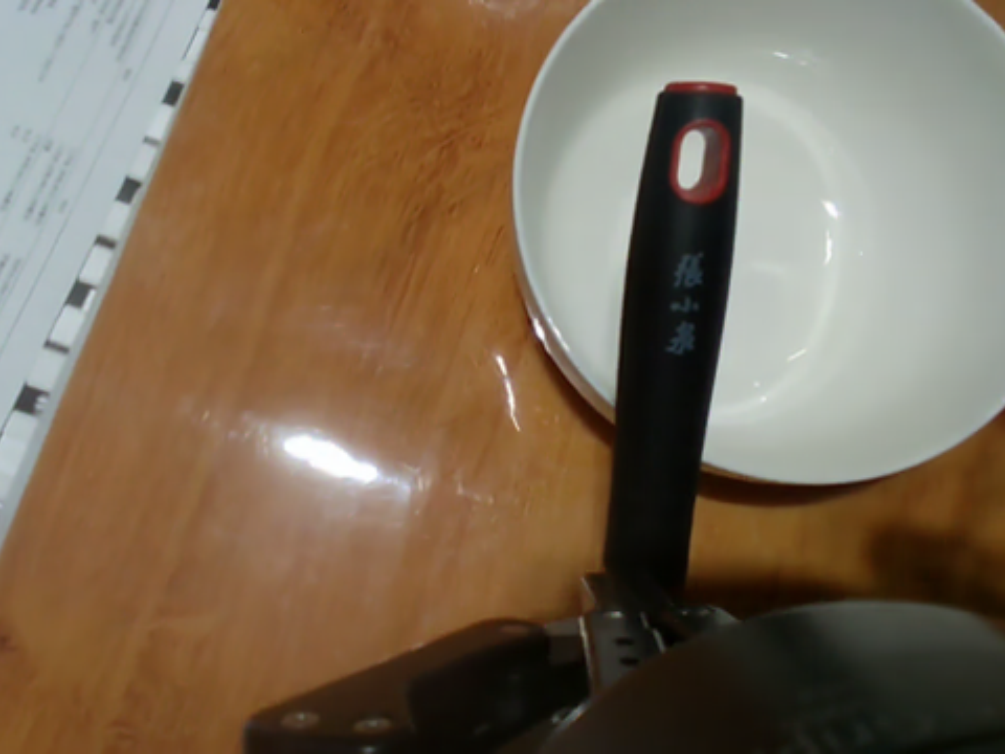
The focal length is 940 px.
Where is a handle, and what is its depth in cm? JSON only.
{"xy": [679, 269], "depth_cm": 22.8}
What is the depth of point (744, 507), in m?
0.369
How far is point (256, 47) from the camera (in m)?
0.394
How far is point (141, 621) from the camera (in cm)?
35.8
